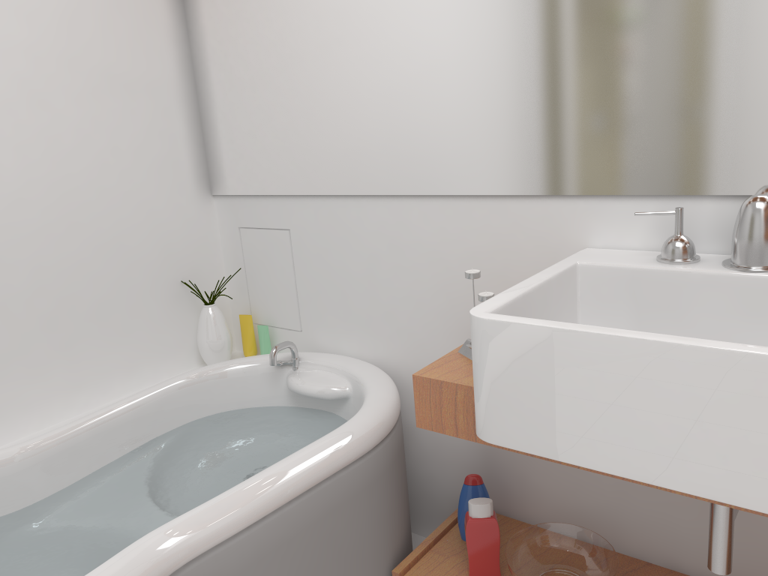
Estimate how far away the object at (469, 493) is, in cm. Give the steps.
Edges: (481, 477), (461, 538)
Physical size ~ 16.4 cm
Apparent size = sqrt((481 - 461)**2 + (538 - 477)**2) = 64 px
Focal length ~ 670 px
Depth = focal length * physical size / apparent size = 670 * 16.4 / 64 = 171.7 cm
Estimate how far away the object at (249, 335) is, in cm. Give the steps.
Edges: (245, 314), (250, 356)
Physical size ~ 14.3 cm
Apparent size = sqrt((250 - 245)**2 + (356 - 314)**2) = 42 px
Depth = focal length * physical size / apparent size = 670 * 14.3 / 42 = 228.1 cm
